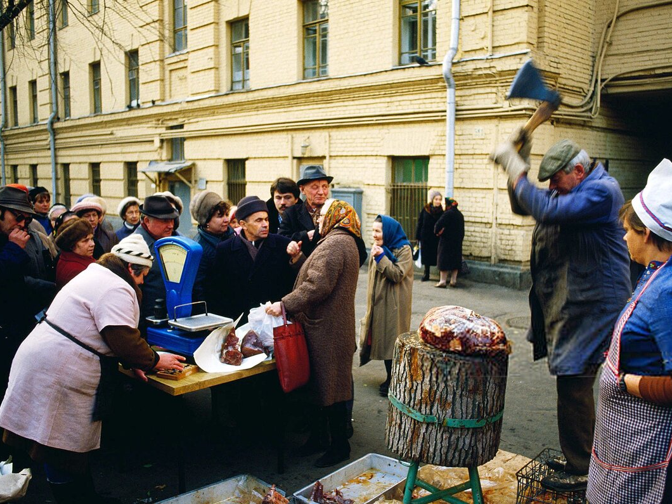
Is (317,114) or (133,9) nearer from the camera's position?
(317,114)

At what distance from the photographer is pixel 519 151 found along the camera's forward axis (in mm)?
2652

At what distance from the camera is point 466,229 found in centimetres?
1109

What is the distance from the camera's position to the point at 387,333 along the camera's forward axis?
5.42 metres

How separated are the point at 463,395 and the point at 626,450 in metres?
0.79

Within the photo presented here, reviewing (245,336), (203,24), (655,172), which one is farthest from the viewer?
(203,24)

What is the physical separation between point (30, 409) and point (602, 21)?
11185 millimetres

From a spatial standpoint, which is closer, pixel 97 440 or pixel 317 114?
pixel 97 440

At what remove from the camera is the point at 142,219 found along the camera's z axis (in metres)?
4.94

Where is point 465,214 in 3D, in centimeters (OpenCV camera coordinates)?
(240, -70, 1109)

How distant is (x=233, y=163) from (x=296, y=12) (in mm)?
4380

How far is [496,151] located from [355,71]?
10.3m

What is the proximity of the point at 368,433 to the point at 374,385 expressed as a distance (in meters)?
1.18

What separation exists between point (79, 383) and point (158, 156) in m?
16.0

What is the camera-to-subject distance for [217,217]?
5217 millimetres

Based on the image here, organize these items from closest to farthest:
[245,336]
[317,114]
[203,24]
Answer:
1. [245,336]
2. [317,114]
3. [203,24]

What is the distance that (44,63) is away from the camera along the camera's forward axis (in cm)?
2219

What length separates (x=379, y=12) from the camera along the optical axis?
1182 cm

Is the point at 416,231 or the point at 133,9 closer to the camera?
the point at 416,231

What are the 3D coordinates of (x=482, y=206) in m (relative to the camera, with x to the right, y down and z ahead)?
(2.66, -0.83, 10.79)

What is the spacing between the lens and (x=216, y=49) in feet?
51.4

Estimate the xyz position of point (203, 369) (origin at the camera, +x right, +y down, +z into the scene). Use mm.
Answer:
(-811, 721, 3675)

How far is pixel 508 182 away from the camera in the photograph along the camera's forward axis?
265 cm
